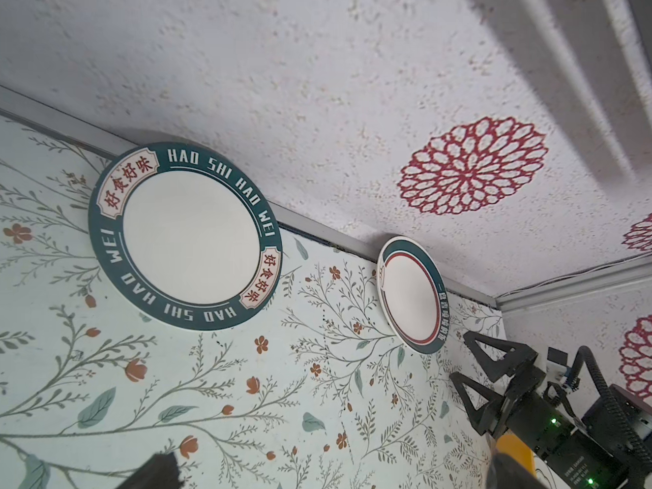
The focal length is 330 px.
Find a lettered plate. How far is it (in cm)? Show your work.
Position in the image: (183, 225)
Edges: (125, 297), (246, 176)
Span in pixels = √((246 − 125)² + (297 − 176)²) = 171 px
Actual span ≈ 17.4 cm
Distance from the camera = focal length × actual span ÷ span in pixels = 330 × 17.4 ÷ 171 = 33.6 cm
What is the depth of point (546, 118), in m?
0.34
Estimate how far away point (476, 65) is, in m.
0.28
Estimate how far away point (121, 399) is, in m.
0.26
